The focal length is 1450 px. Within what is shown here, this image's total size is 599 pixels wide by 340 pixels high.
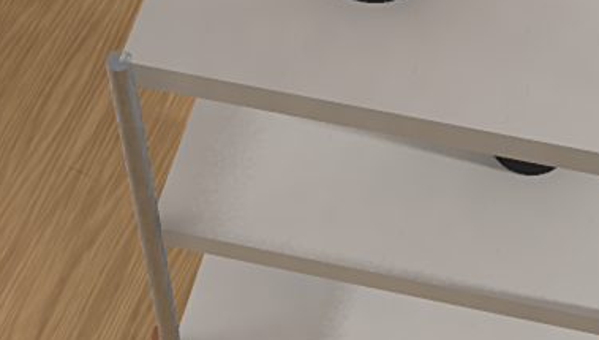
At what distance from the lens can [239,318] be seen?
90.1 centimetres

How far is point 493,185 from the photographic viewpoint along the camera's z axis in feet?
2.588

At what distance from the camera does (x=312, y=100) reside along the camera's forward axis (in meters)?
0.652

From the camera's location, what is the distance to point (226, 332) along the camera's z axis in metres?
0.895

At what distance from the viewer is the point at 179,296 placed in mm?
1089

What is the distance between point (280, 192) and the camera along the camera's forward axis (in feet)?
2.586
